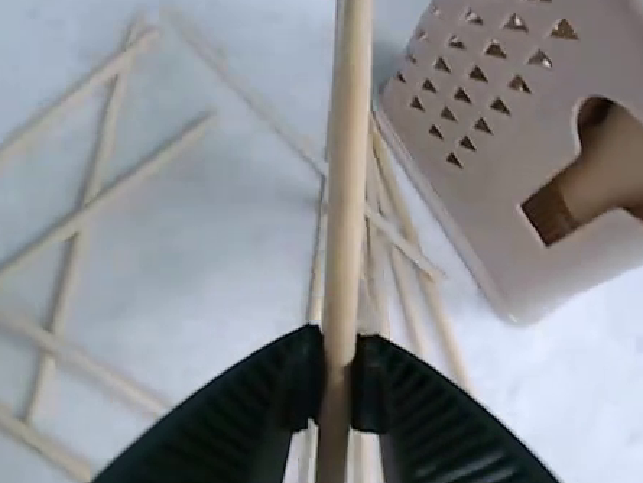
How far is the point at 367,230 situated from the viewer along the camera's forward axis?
0.310 metres

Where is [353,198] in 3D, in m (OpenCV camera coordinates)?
(0.006, -0.008, 0.129)

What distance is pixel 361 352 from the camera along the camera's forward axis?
0.415ft

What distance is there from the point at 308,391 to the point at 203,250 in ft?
0.573

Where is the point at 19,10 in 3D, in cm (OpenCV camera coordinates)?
(-13.6, -10.4, 31.1)

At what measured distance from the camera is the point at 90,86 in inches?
12.02

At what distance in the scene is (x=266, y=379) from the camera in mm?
115

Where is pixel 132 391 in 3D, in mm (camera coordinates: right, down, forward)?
(-74, 59, 264)

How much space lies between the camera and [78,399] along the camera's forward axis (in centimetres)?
25.9

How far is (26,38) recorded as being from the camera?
1.005 ft

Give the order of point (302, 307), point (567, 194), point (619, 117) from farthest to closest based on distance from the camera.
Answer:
point (302, 307)
point (567, 194)
point (619, 117)

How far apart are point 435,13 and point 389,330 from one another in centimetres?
13.7

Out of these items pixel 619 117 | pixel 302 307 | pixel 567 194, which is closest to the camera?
pixel 619 117

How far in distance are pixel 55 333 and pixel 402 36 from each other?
0.752ft

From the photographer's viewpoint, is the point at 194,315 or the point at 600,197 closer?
the point at 600,197

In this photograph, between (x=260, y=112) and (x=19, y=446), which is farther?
(x=260, y=112)

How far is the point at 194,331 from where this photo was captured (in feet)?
0.908

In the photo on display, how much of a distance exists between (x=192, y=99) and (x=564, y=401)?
0.226 metres

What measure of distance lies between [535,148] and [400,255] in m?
0.089

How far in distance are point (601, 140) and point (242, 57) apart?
0.183 meters

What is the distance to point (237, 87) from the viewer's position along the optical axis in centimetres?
32.2

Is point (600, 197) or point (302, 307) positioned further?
point (302, 307)

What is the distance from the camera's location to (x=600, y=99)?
0.214 meters
